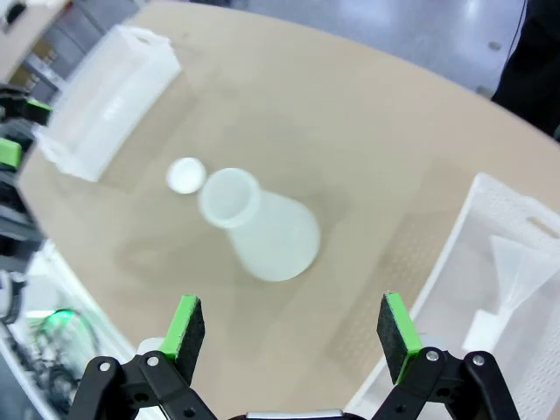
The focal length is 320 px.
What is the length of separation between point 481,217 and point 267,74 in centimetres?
38.2

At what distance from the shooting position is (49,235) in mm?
504

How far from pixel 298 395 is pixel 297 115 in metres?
0.373

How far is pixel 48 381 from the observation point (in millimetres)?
547

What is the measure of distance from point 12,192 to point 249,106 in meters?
2.063

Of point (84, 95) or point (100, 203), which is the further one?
point (84, 95)

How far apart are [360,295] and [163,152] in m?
0.365

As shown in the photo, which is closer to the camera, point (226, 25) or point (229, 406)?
point (229, 406)

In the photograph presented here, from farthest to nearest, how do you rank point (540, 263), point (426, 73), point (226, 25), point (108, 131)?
1. point (226, 25)
2. point (108, 131)
3. point (426, 73)
4. point (540, 263)

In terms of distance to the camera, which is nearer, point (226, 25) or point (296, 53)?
point (296, 53)

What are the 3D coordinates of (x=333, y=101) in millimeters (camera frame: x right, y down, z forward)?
(76, -165, 437)

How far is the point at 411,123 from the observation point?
1.316 ft

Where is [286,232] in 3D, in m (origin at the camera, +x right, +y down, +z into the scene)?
(0.005, 0.016, 0.303)

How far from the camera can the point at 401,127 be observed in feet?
1.322

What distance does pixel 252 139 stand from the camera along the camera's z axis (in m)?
0.448

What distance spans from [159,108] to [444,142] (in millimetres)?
466

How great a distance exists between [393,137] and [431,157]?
59mm

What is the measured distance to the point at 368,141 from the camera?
407 mm

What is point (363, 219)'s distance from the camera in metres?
0.380

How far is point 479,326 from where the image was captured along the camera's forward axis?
308mm

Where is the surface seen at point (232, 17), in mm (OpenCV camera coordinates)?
(-99, -396, 546)

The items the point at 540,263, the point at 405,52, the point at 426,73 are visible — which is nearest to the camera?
the point at 540,263

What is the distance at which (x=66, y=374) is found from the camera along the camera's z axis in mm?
550
